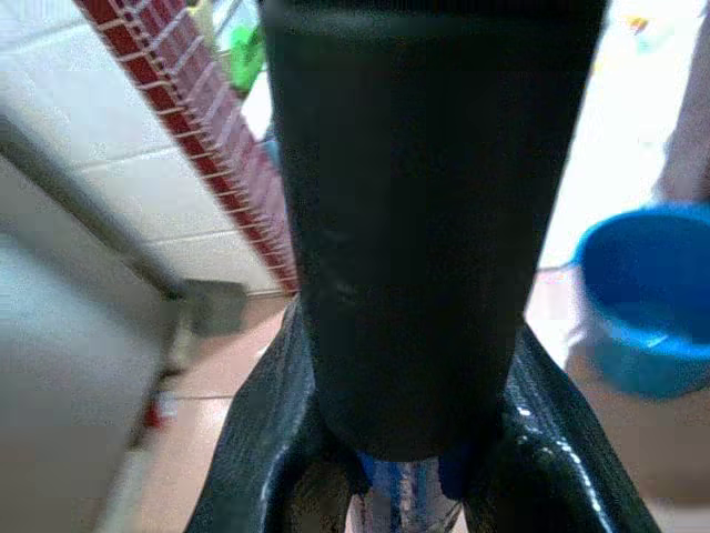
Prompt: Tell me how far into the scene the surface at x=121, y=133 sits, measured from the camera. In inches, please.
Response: around 32.3 inches

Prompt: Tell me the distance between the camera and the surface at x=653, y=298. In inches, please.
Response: around 33.0 inches

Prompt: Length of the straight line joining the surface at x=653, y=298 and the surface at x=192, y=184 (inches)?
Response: around 35.7 inches

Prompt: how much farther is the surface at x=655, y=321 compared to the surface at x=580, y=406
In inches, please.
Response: around 30.8 inches

